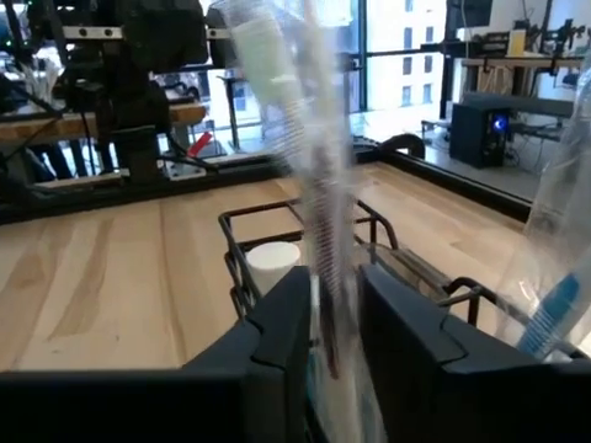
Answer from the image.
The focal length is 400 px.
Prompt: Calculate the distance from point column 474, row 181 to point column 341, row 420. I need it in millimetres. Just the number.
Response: 436

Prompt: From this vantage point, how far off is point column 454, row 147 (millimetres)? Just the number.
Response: 3341

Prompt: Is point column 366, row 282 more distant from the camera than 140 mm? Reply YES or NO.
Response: NO

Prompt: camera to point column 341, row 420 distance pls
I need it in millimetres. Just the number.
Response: 105

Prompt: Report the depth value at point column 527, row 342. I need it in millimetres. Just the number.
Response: 98

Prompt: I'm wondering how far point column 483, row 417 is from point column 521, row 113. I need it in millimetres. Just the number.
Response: 3645

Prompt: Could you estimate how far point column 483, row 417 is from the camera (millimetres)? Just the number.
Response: 50

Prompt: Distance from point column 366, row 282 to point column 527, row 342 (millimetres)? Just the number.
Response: 44

